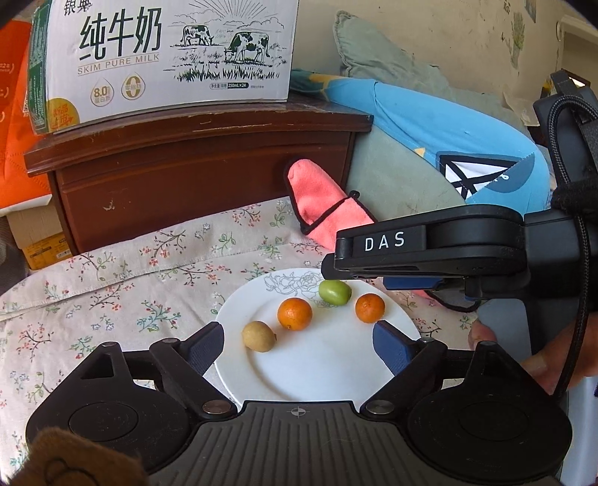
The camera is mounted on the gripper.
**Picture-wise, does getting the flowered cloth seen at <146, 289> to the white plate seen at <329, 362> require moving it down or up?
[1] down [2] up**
1

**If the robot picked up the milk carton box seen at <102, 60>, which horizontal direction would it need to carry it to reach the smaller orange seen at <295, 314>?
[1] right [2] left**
1

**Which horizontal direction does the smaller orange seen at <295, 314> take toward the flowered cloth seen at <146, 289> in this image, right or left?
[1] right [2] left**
2

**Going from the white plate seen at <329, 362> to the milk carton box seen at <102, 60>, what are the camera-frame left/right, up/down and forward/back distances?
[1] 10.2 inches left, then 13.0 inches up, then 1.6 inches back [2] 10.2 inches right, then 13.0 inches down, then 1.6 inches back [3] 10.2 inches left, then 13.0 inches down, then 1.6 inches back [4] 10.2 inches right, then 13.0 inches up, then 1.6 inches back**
1

